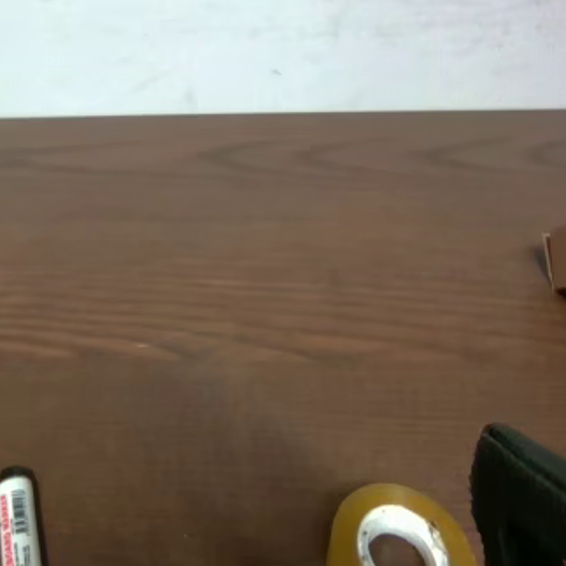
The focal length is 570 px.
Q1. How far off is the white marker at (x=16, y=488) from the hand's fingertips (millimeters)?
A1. Approx. 193 mm.

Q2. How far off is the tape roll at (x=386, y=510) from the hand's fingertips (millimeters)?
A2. Approx. 172 mm.

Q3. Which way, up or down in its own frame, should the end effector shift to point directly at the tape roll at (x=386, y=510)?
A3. Down.

